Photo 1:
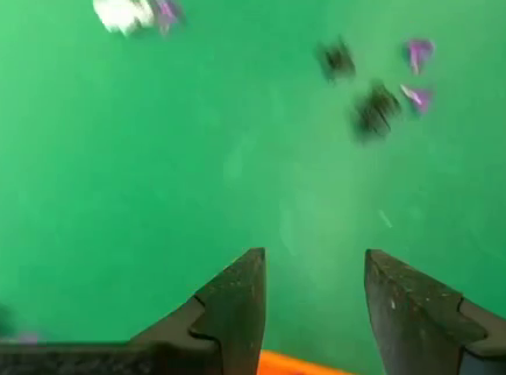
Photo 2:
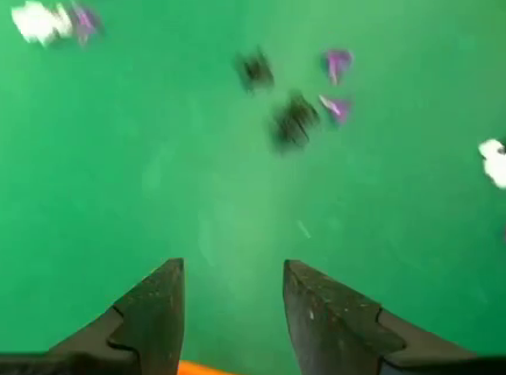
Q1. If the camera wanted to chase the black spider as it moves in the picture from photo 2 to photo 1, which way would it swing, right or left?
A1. right

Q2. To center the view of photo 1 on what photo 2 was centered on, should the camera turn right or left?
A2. right

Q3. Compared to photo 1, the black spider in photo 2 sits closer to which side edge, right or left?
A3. left

